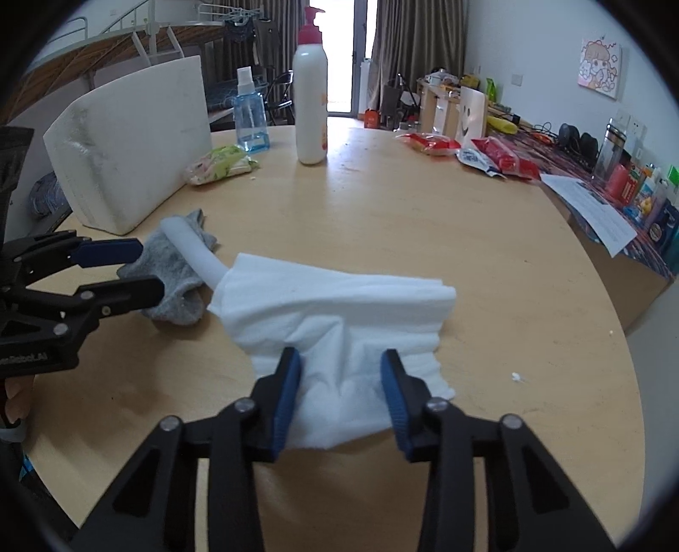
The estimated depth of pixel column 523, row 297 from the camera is 16.1 cm.
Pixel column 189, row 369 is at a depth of 12.3 cm.
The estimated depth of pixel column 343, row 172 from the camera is 27.0 cm.
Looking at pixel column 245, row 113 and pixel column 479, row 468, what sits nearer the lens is pixel column 479, row 468.
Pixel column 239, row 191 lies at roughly 24.4 cm from the camera.
